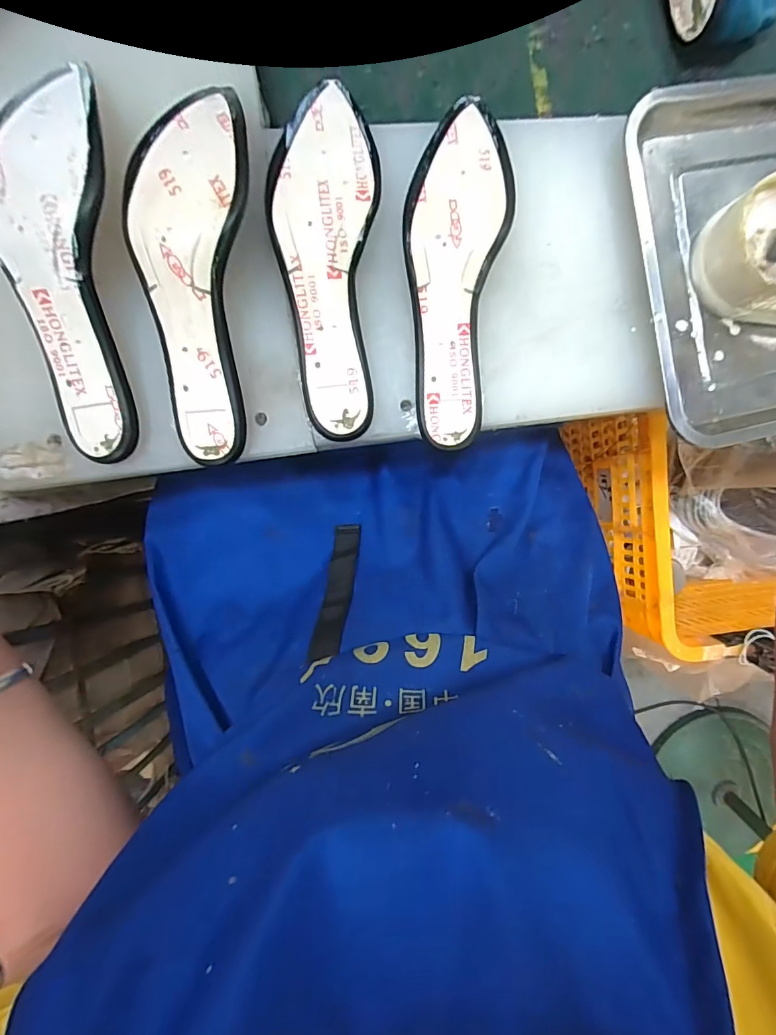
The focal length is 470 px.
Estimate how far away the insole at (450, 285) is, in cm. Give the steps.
Opposite edges: (476, 98), (423, 437)
Physical size ≈ 27.2 cm
Apparent size = sqrt((476 - 423)^2 + (437 - 98)^2) = 343 px
Distance from the camera = focal length * physical size / apparent size = 470 * 27.2 / 343 = 37.3 cm
